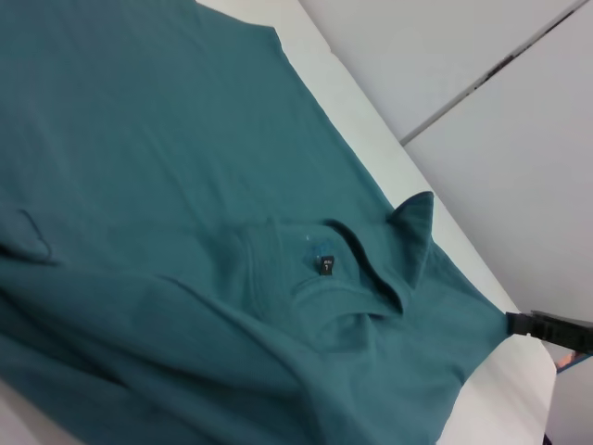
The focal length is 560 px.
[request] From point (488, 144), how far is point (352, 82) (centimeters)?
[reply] about 23.1 centimeters
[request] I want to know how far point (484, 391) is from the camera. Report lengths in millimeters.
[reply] about 538 millimeters
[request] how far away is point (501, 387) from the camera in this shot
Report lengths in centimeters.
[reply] about 57.7 centimeters
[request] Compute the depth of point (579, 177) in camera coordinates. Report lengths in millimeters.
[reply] about 805 millimeters
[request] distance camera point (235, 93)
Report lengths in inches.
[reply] about 19.9 inches
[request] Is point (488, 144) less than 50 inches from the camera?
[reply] yep
